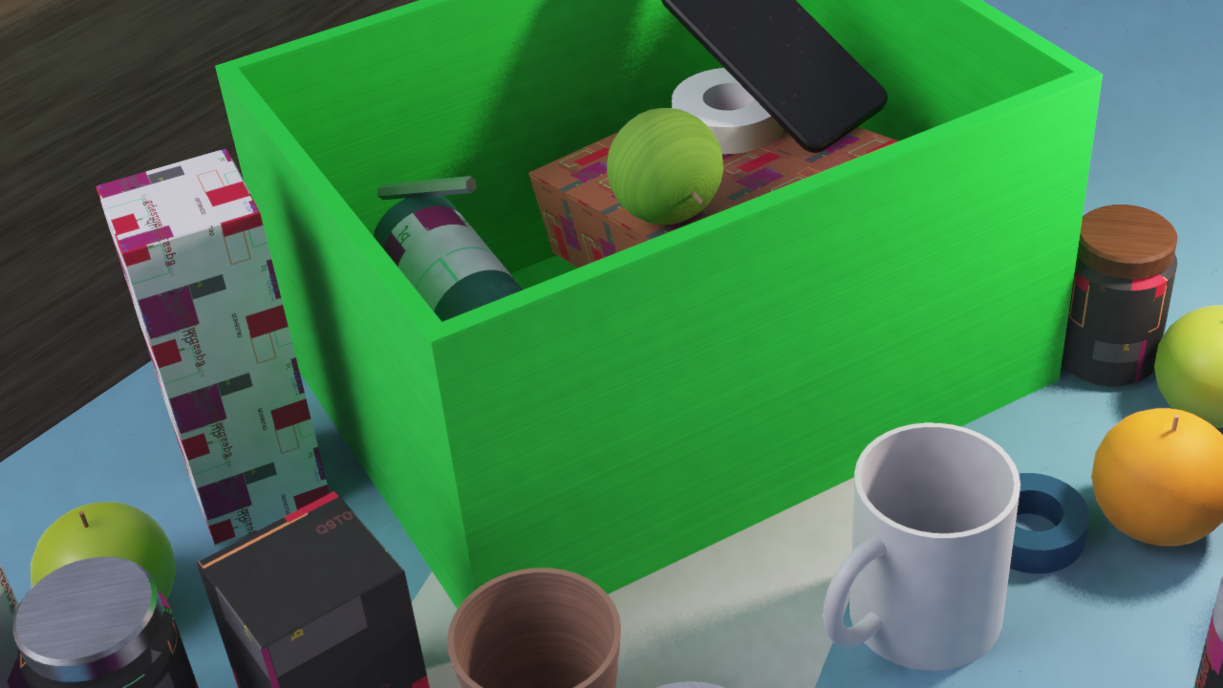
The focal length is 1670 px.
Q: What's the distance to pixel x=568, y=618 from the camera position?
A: approx. 825 millimeters
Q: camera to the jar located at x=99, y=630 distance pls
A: approx. 742 millimeters
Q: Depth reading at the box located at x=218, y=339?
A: approx. 895 millimeters
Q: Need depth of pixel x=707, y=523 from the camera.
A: approx. 940 millimeters
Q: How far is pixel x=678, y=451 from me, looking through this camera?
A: approx. 894 millimeters
